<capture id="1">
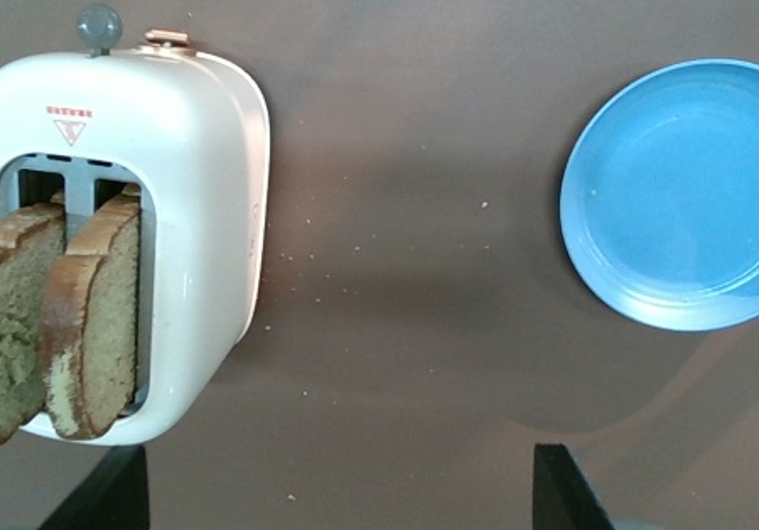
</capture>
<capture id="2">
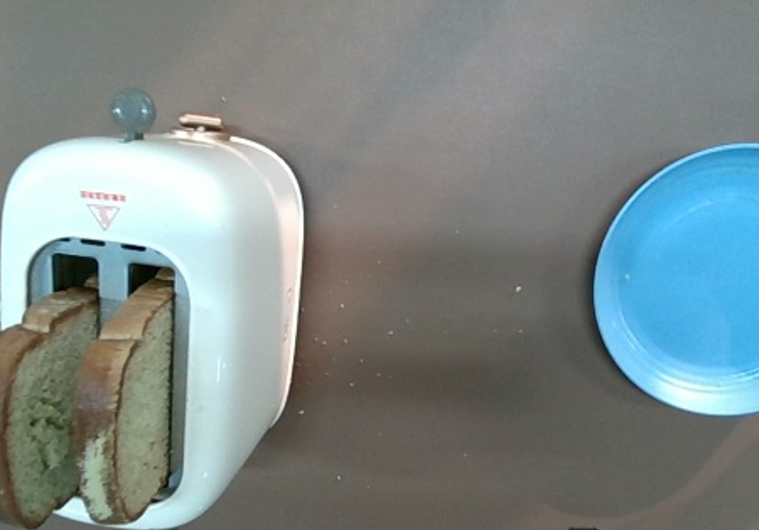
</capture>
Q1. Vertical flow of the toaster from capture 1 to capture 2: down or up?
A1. Down

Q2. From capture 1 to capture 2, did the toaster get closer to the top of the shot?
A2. No

